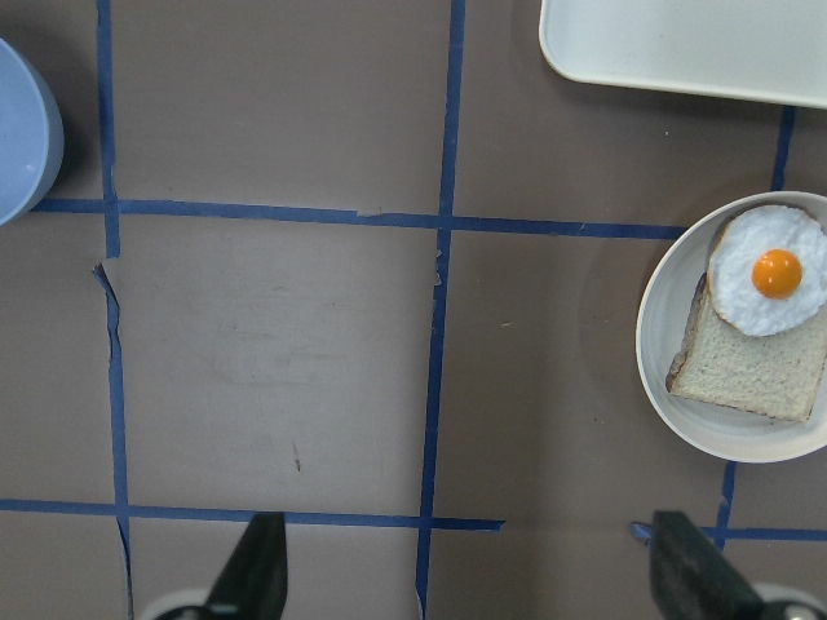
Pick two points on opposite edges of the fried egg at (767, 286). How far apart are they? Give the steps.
Physical span ≈ 9.1 cm
Edges: (767, 206), (767, 335)
Apparent span = 335 − 206 = 129 px
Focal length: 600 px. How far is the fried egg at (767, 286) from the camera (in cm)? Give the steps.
Depth = focal length × physical span / apparent span = 600 × 9.1 / 129 = 42.3 cm
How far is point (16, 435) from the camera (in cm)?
45.7
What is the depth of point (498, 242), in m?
0.437
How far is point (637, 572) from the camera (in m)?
0.488
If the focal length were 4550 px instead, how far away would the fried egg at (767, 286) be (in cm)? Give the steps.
Depth = focal length × physical span / apparent span = 4550 × 9.1 / 129 = 321.0 cm
